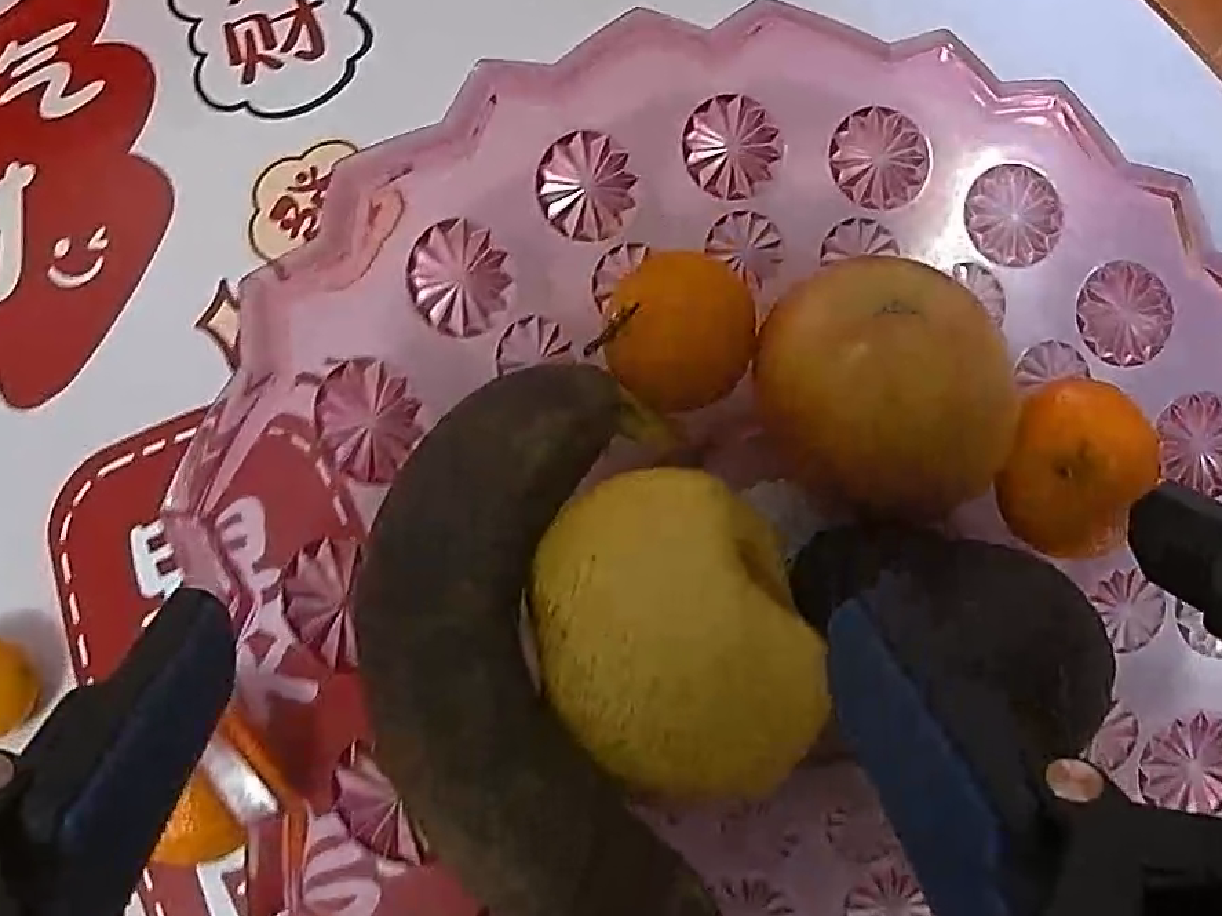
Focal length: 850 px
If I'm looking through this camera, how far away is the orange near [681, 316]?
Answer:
7.5 inches.
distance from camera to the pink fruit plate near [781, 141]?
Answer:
8.7 inches.
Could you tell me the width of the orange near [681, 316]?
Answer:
1.3 inches.
